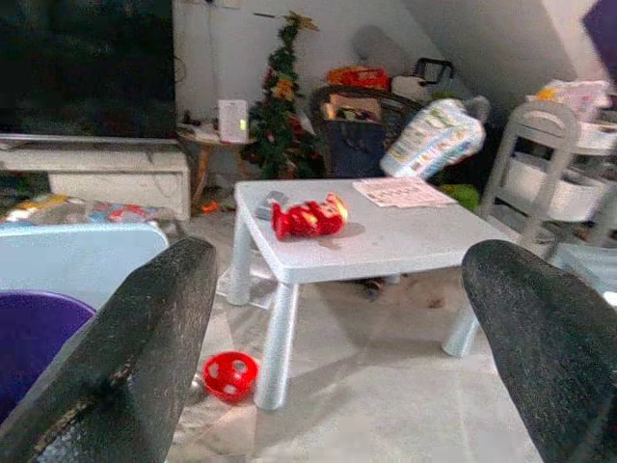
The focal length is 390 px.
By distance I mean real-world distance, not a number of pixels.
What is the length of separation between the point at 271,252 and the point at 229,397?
430 mm

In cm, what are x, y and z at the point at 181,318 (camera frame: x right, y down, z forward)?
(-2.4, 1.7, 7.3)

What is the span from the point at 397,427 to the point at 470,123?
1.082 metres

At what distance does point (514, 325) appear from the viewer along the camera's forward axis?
0.079 m

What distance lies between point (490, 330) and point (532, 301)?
0.020 meters

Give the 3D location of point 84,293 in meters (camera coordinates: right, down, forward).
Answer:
(-0.327, 0.099, 0.572)

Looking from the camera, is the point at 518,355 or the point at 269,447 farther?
the point at 269,447

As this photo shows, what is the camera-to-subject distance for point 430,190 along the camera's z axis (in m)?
1.353

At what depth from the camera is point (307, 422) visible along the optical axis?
1.010 meters

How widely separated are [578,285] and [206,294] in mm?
77

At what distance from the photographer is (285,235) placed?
0.933 meters

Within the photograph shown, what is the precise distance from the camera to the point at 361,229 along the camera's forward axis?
1.037 meters

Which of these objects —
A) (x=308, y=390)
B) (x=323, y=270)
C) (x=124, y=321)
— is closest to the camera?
(x=124, y=321)

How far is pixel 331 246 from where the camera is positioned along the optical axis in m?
0.941

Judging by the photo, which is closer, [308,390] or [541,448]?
[541,448]

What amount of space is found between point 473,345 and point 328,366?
531mm

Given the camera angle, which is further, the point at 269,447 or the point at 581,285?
the point at 269,447

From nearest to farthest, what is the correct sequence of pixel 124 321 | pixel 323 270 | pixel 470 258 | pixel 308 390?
pixel 124 321, pixel 470 258, pixel 323 270, pixel 308 390

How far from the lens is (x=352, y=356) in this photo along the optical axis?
4.036 ft

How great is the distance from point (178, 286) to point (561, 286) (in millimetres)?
72

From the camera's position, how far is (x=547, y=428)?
7.0cm

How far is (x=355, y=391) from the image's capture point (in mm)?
1113

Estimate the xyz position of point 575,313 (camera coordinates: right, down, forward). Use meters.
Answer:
(0.045, 0.015, 0.066)
